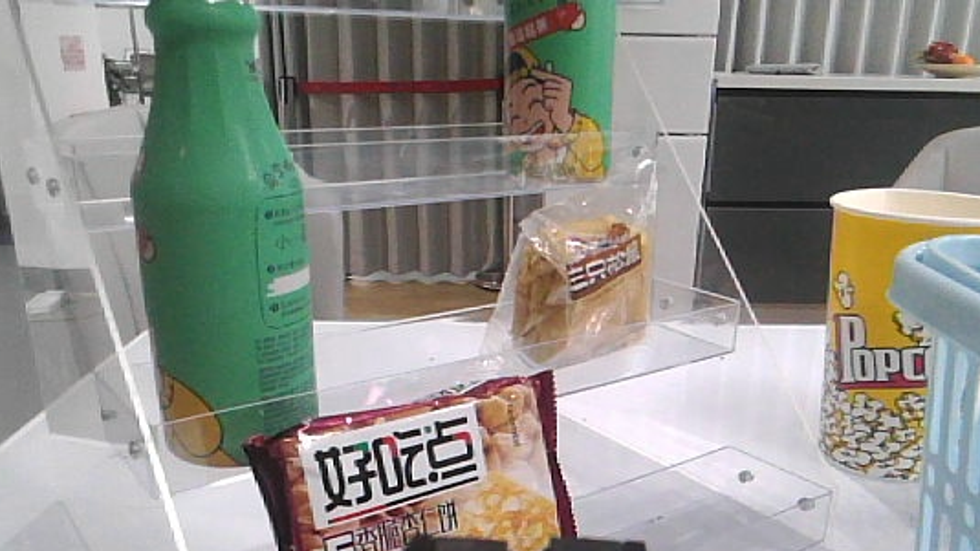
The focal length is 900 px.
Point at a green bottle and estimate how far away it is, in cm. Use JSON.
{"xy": [222, 240], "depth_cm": 34.4}
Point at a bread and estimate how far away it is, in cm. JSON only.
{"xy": [581, 275], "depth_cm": 45.6}
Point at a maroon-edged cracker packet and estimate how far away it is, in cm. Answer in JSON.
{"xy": [422, 504], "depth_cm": 37.0}
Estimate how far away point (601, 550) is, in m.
0.11
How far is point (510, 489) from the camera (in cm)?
39.7
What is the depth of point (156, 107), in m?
0.34
